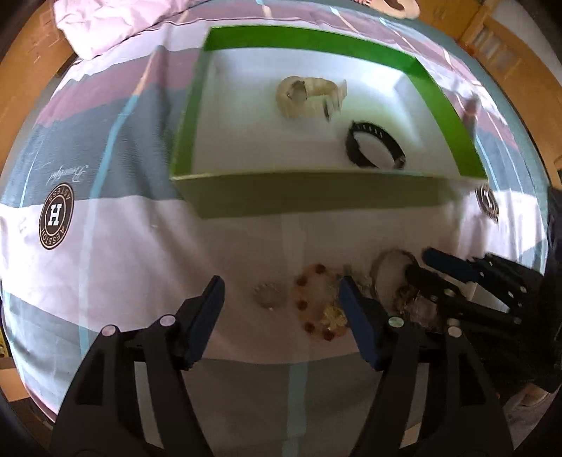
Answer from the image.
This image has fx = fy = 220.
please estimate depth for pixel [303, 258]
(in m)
0.172 m
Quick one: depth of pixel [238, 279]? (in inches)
6.4 in
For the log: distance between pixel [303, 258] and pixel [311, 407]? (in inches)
5.4 in
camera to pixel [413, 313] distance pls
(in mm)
167 mm
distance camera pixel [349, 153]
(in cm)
20.1 cm
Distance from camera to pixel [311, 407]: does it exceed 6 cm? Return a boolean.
true
